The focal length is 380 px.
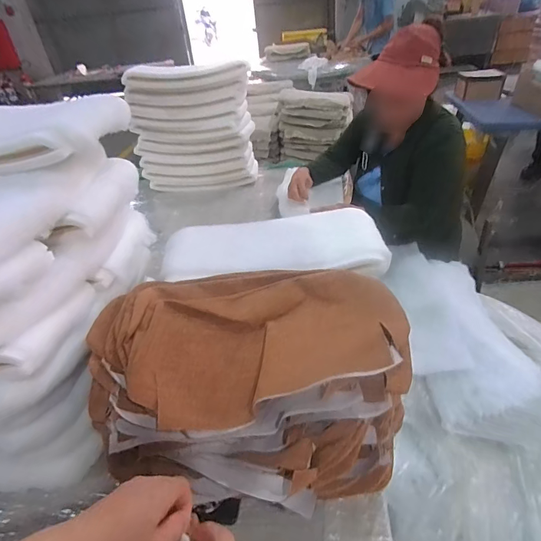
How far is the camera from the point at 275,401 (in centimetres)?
51.6

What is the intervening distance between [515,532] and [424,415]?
295mm

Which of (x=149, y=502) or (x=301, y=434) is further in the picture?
(x=301, y=434)

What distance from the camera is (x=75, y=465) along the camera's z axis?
0.658 metres

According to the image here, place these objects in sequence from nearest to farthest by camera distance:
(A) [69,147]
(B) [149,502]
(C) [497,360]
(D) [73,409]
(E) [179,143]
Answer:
1. (B) [149,502]
2. (A) [69,147]
3. (D) [73,409]
4. (C) [497,360]
5. (E) [179,143]

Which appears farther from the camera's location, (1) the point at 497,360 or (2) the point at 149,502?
(1) the point at 497,360

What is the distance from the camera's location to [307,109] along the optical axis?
7.571 ft

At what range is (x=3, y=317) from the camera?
0.505 metres

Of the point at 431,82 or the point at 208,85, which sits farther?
the point at 208,85

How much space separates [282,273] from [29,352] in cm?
42.9

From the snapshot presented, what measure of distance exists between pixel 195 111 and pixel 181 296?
103.9cm

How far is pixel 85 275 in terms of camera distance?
63.8 cm

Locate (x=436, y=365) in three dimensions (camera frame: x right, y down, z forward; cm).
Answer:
(42.0, 23.9, 95.6)

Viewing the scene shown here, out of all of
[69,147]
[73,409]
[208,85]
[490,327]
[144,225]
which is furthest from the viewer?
[208,85]

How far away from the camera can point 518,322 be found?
3.870 ft

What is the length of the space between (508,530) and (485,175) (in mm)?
1836

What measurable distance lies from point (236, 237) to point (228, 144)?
760 mm

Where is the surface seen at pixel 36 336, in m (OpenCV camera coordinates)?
(-0.334, 0.095, 0.542)

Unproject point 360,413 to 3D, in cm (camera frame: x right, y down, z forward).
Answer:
(11.8, 18.6, 49.4)

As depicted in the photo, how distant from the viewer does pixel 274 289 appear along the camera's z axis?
0.701 metres

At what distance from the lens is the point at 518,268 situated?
208.2 cm

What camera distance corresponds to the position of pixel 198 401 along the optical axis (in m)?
0.533

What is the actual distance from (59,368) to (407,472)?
74.6 centimetres
